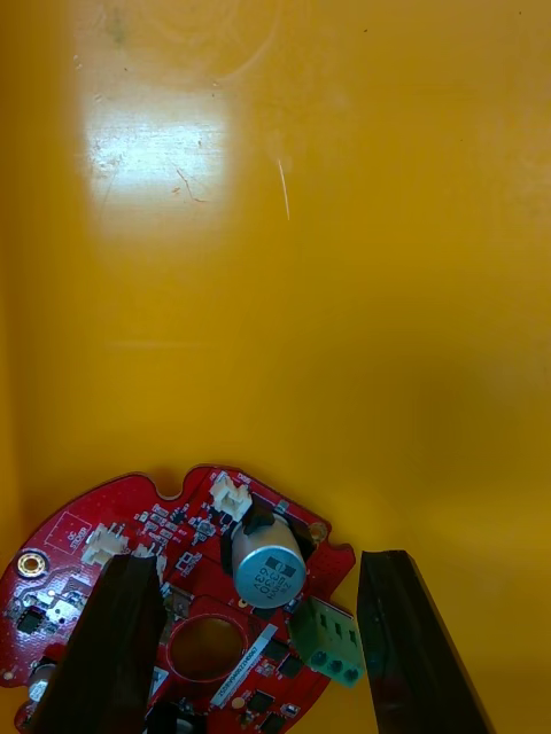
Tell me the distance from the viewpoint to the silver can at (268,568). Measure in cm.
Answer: About 9.2 cm from the camera.
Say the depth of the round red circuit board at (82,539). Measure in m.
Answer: Roughly 0.105 m from the viewpoint.
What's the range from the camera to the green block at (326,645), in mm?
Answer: The camera is 106 mm from the green block at (326,645).
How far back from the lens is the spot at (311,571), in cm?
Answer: 11.5 cm from the camera.
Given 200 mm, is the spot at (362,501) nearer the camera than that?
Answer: yes
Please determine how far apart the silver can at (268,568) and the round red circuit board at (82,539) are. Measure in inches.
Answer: roughly 1.8 in
